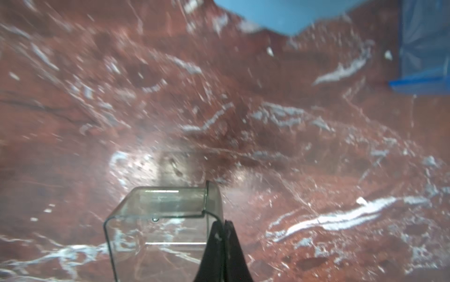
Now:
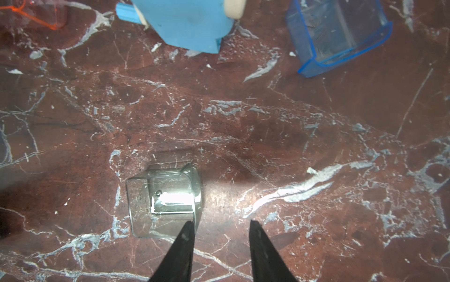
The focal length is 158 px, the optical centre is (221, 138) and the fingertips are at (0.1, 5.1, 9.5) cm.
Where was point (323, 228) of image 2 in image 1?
[354, 255]
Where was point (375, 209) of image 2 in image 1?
[411, 242]
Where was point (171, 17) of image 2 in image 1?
out of view
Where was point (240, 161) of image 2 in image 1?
[285, 183]
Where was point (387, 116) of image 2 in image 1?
out of view
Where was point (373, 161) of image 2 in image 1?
[429, 198]
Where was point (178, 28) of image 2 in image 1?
out of view
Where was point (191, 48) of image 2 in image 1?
[249, 19]
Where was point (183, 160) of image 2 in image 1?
[213, 175]
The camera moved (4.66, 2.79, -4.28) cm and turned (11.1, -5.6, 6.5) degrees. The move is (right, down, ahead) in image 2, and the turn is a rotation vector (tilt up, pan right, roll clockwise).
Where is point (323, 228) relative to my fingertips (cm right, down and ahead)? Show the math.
Same point in image 1: (354, 255)
Lens distortion: small
With the camera's turn undone = (354, 255) rotated by (-11.1, 5.6, -6.5) degrees = (433, 306)
Shift in x = 433 − 323 = 110 px
Pixels from centre = 433 − 221 = 212 px
Depth = (focal length × move right − pixels from centre × move ahead) ÷ shift = (158 × 4.66 − 212 × (-4.28)) ÷ 110 = (736.28 − (-907.36)) ÷ 110 = 1643.64 ÷ 110 = 14.9 cm
Right of the camera ≈ 9.7 cm
Down from the camera ≈ 7.8 cm
From the fingertips = (right, down, depth) − fingertips = (9.7, 7.8, 14.9) − (0.1, 5.1, 9.5) = (9.6, 2.7, 5.4) cm
Is that point where the fingertips would close? no
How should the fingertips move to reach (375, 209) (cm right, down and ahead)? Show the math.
Same point in image 1: (411, 242)
Lens distortion: small
With the camera's turn undone = (411, 242) rotated by (-11.1, 5.6, -6.5) degrees = (511, 283)
Shift in x = 511 − 375 = 136 px
Pixels from centre = 511 − 221 = 290 px
Depth = (focal length × move right − pixels from centre × move ahead) ÷ shift = (158 × 4.66 − 290 × (-4.28)) ÷ 136 = (736.28 − (-1241.2)) ÷ 136 = 1977.48 ÷ 136 = 14.5 cm
Right of the camera ≈ 14.2 cm
Down from the camera ≈ 6.0 cm
From the fingertips = (right, down, depth) − fingertips = (14.2, 6.0, 14.5) − (0.1, 5.1, 9.5) = (14.1, 0.9, 5.0) cm
Is that point where the fingertips would close? no
